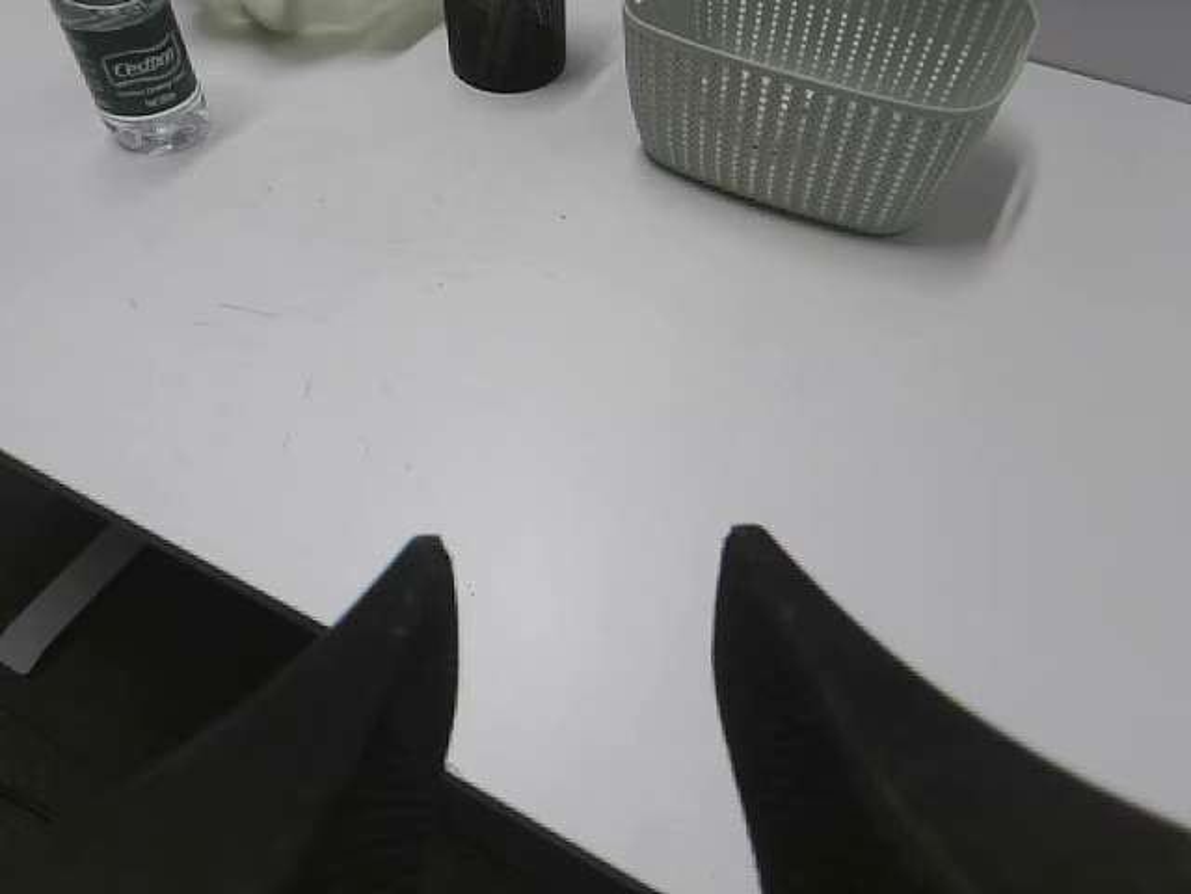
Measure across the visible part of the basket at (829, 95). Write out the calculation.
True span ≈ 19.3 cm
Opposite edges: (635, 118), (994, 118)
Span in pixels = 994 − 635 = 359 px
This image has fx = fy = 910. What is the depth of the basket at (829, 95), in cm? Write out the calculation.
Distance from the camera = focal length × true span / span in pixels = 910 × 19.3 / 359 = 48.9 cm
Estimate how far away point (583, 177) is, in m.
0.546
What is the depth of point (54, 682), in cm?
108.6
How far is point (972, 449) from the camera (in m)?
0.423
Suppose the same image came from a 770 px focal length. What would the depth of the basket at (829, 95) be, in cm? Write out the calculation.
Distance from the camera = focal length × true span / span in pixels = 770 × 19.3 / 359 = 41.4 cm
